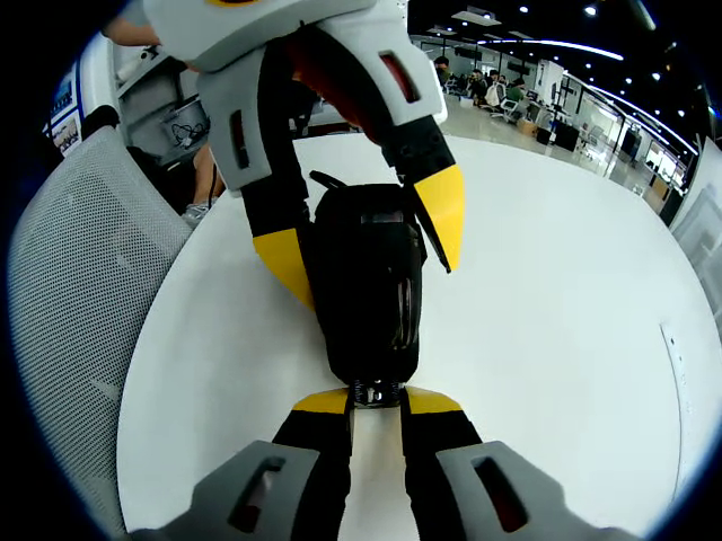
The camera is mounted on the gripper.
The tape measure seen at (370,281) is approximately 0.05 m in width.
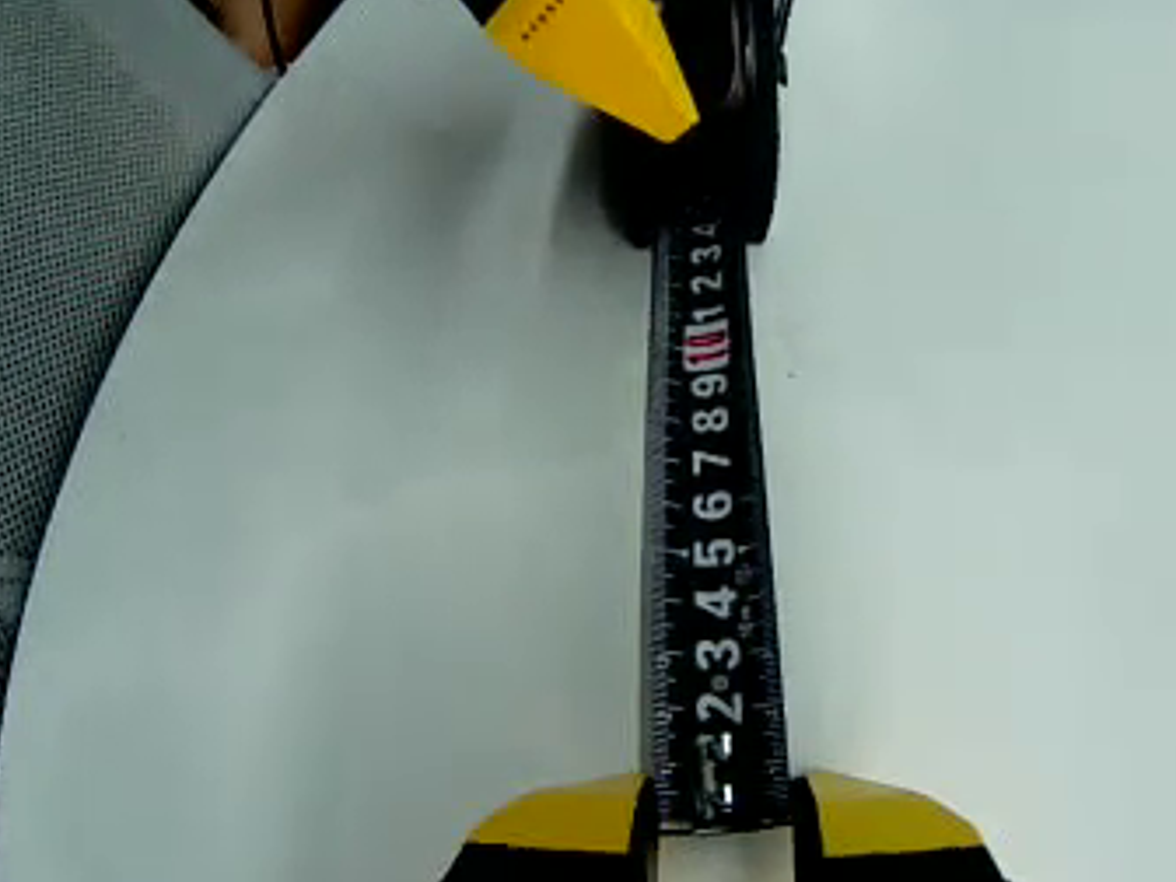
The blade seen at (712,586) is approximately 0.02 m in width.
